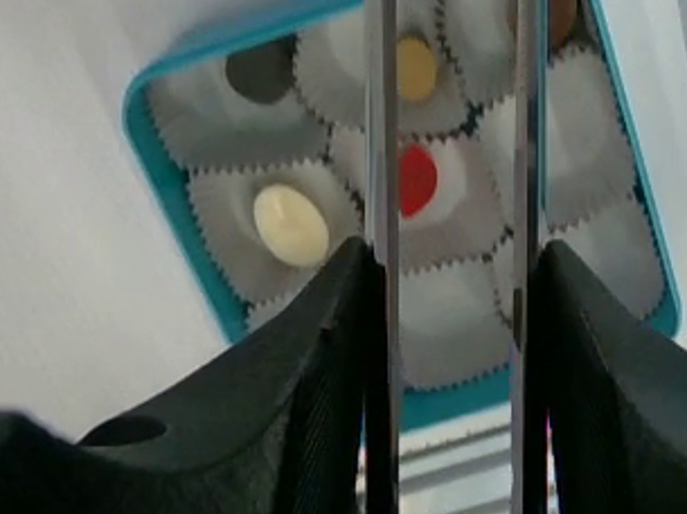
Query: Compute the depth of the surface at x=645, y=156 in camera coordinates. I need it in mm.
Result: 385
Query: distance camera the surface at x=433, y=442
I need it in mm.
Result: 466
Query: What's the depth to the surface at x=242, y=406? I need it in mm.
Result: 86
Query: depth of the surface at x=460, y=391
I need it in mm.
Result: 409
Query: How far is the surface at x=226, y=131 from where the picture was taken? I need it in mm.
Result: 374
Query: As seen in the photo, which lies farther from the camera: the surface at x=460, y=499 or the surface at x=625, y=154?
Result: surface at x=460, y=499
Query: Length of the straight line joining the surface at x=433, y=442 and the surface at x=242, y=406? I need it in mm.
Result: 393
